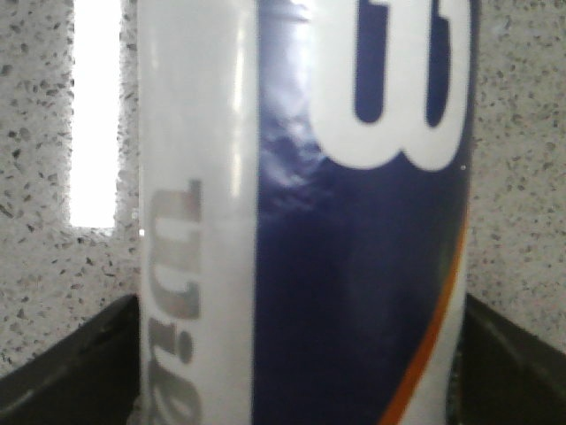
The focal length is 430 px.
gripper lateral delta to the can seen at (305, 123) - Right by 1 millimetre
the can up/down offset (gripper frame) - Up by 59 millimetres
